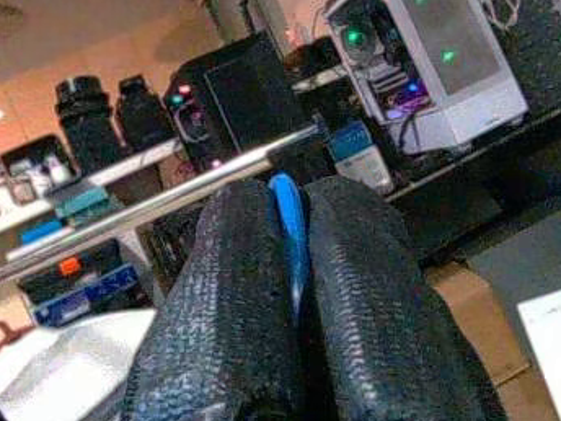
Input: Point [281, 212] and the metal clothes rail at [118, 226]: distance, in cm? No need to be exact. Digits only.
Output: 60
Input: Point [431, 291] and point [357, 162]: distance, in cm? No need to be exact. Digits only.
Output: 138
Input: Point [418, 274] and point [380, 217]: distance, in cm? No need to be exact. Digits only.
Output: 1
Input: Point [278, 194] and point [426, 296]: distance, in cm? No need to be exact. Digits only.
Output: 2
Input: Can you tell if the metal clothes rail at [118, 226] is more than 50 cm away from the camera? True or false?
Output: True.
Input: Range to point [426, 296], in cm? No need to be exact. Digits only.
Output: 7
